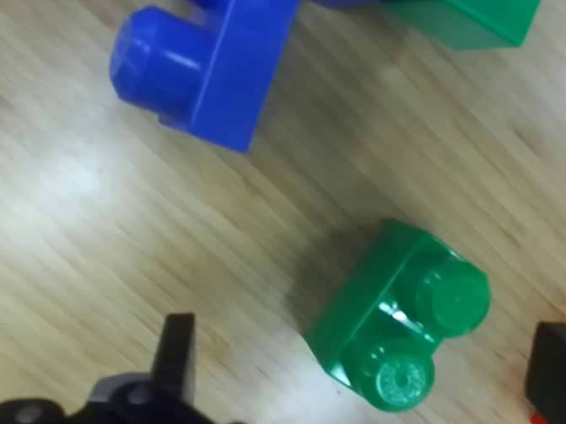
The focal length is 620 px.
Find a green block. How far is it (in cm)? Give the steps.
Pixel: (412, 298)
Opposite edges: (350, 388), (449, 247)
Apparent size = sqrt((449 - 350)^2 + (388 - 247)^2) = 172 px
Real size: about 6.0 cm
Distance = focal length * real size / apparent size = 620 * 6.0 / 172 = 21.6 cm
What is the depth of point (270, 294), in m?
0.25
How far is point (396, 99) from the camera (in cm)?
24.3
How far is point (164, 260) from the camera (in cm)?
24.7
